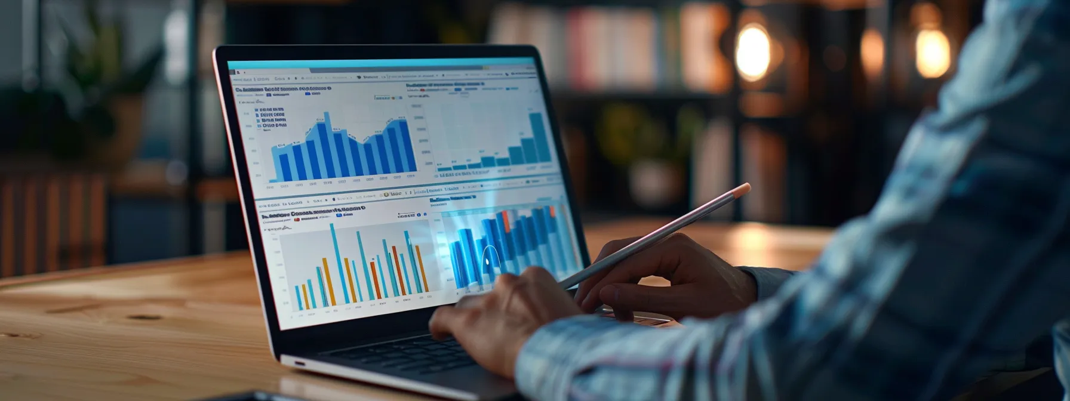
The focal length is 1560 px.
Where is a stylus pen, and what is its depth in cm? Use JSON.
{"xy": [657, 236], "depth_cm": 109.6}
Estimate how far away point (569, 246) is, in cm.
122.1
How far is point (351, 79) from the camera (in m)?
1.113
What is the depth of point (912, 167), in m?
0.814
